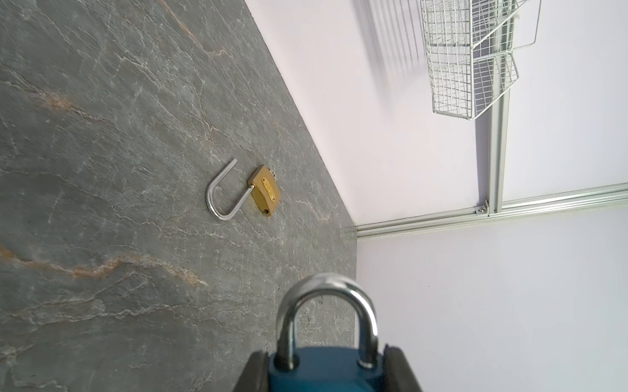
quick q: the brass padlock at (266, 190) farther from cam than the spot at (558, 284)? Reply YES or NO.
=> NO
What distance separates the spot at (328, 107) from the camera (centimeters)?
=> I'd say 63.8 cm.
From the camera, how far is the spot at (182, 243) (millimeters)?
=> About 279 mm.
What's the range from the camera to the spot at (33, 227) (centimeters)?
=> Roughly 18.0 cm from the viewpoint.
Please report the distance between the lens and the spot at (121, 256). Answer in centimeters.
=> 22.5 cm.
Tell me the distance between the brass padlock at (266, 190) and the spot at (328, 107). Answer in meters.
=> Looks like 0.307 m.
